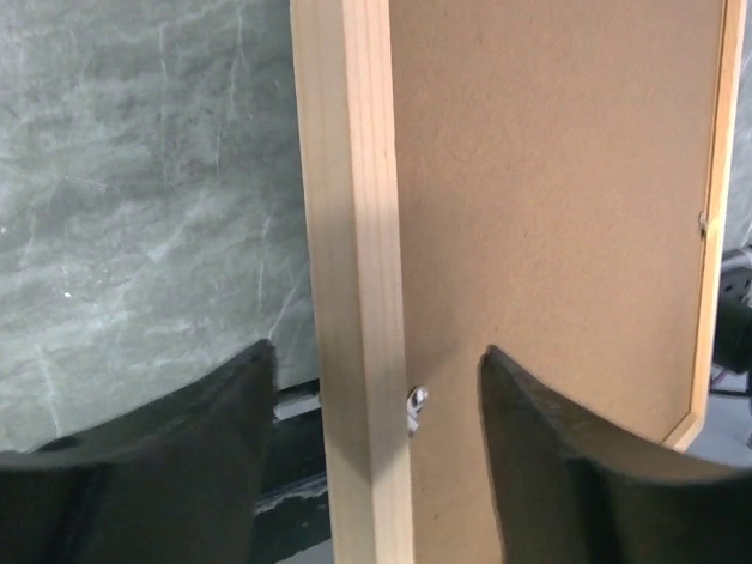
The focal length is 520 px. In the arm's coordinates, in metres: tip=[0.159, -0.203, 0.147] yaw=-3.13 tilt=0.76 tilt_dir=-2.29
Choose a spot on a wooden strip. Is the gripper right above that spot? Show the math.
Wooden strip: at (339, 26)
Going straight down, the gripper lands at: (378, 351)
Gap right in the picture ≈ -0.013 m
Gap up in the picture ≈ 0.082 m
Picture right, in the arm's axes = (cos(yaw), sin(yaw)) = (cos(-3.13), sin(-3.13)) = (-1.000, -0.012)
Picture up, in the arm's axes = (-sin(yaw), cos(yaw)) = (0.012, -1.000)
Move = gap right × picture right + gap up × picture up = -0.013 × (-1.000, -0.012) + 0.082 × (0.012, -1.000) = (0.014, -0.082) m
New position = tip + move = (0.159, -0.203) + (0.014, -0.082) = (0.173, -0.285) m
Length of the move = √(0.014² + (-0.082)²) = 0.083 m
Lined up (within 0.02 m)? 0.083 ≥ 0.02, so no
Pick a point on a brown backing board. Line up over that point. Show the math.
Brown backing board: at (558, 110)
Going straight down, the gripper lands at: (378, 351)
Gap right in the picture ≈ 0.091 m
Gap up in the picture ≈ 0.065 m
Picture right, in the arm's axes = (cos(yaw), sin(yaw)) = (cos(-3.13), sin(-3.13)) = (-1.000, -0.012)
Picture up, in the arm's axes = (-sin(yaw), cos(yaw)) = (0.012, -1.000)
Move = gap right × picture right + gap up × picture up = 0.091 × (-1.000, -0.012) + 0.065 × (0.012, -1.000) = (-0.090, -0.066) m
New position = tip + move = (0.159, -0.203) + (-0.090, -0.066) = (0.069, -0.269) m
Length of the move = √((-0.090)² + (-0.066)²) = 0.112 m
Lined up before moving (within 0.02 m)? 0.112 ≥ 0.02, so no
